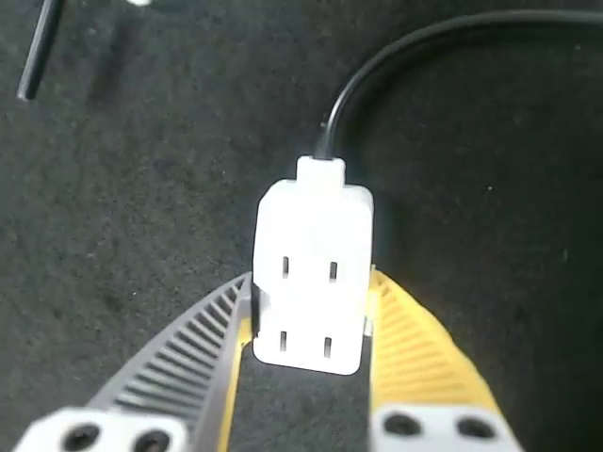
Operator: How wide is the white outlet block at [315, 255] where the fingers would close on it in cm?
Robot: 3.0
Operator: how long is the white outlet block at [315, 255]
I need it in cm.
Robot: 5.6
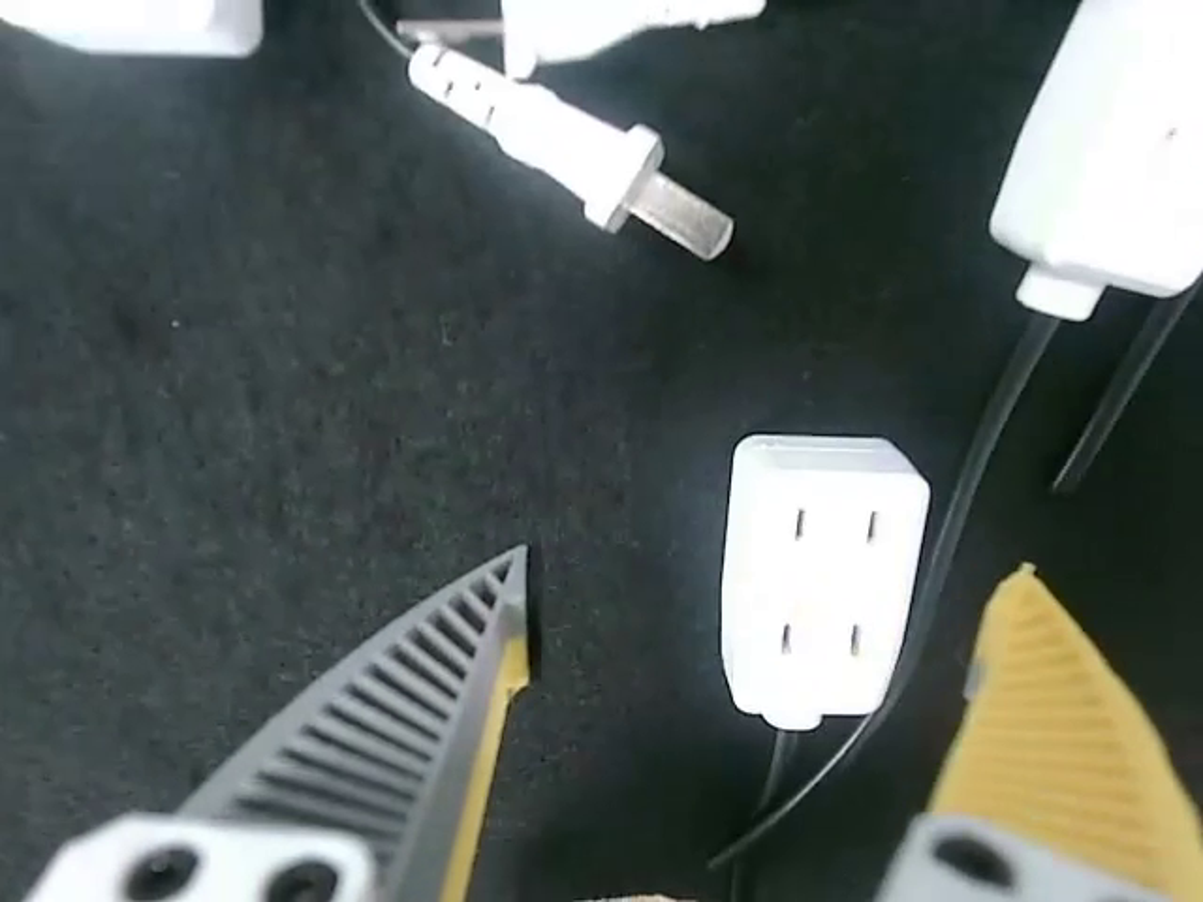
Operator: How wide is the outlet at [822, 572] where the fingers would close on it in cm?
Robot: 3.2
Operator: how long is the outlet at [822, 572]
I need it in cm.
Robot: 5.4
